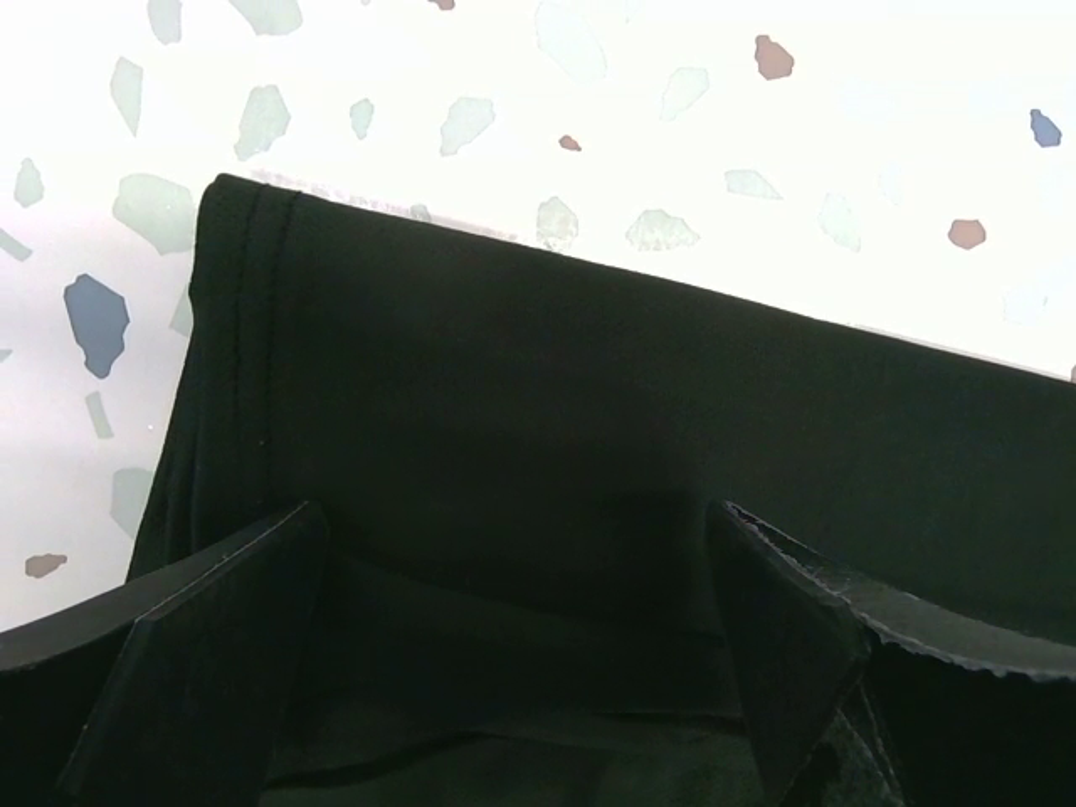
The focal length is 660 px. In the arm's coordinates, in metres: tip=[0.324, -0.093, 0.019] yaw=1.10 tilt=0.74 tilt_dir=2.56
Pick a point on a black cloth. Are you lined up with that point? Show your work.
Black cloth: at (513, 424)
Where the gripper would land if lowered vertically: (510, 505)
Offset right in the picture ~ 0.001 m
Offset up in the picture ~ 0.020 m
Picture right, in the arm's axes = (cos(yaw), sin(yaw)) = (cos(1.10), sin(1.10)) = (0.454, 0.891)
Picture up, in the arm's axes = (-sin(yaw), cos(yaw)) = (-0.891, 0.454)
Move = offset right * picture right + offset up * picture up = 0.001 * (0.454, 0.891) + 0.020 * (-0.891, 0.454) = (-0.017, 0.010) m
Goal = tip + move = (0.324, -0.093) + (-0.017, 0.010) = (0.307, -0.083) m
Distance to move = sqrt((-0.017)**2 + 0.010**2) = 0.01972 m
Lined up (within 0.02 m)? 0.01972 < 0.02, so yes
